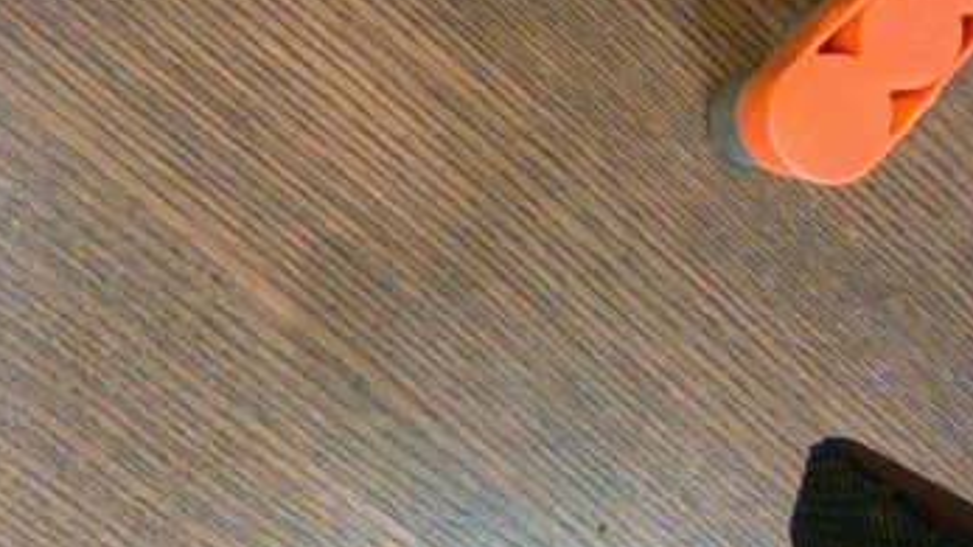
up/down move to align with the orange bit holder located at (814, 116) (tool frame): up by 24 millimeters
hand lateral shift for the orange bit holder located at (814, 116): right by 62 millimeters
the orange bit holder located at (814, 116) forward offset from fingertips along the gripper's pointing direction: 46 millimeters
